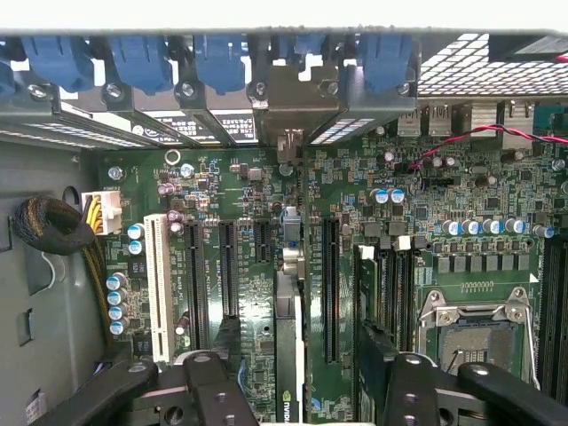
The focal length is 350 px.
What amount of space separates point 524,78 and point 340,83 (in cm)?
9.9

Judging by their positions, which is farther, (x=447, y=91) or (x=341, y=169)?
(x=341, y=169)

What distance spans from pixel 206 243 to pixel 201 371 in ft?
0.407

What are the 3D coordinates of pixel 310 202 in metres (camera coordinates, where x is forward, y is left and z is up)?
(0.211, -0.016, 0.009)

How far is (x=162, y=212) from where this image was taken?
0.682 ft

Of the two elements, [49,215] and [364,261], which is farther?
[364,261]

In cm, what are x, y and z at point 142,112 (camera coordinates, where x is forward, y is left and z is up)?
(10.4, 4.2, 3.1)

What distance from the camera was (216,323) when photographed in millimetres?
215

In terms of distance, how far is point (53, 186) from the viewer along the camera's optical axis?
0.172 m

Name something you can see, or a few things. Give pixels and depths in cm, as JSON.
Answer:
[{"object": "gpu", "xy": [287, 355], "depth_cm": 14.3}, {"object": "green motherboard", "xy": [445, 196], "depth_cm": 21.4}]

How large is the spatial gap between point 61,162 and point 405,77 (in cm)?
17.2

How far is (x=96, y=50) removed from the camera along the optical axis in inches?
3.58

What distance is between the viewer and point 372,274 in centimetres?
18.8

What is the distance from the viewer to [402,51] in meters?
0.084

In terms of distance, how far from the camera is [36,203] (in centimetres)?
14.8

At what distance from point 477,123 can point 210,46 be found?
0.156m

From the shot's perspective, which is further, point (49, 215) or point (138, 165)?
point (138, 165)

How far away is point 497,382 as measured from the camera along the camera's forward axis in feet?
0.289
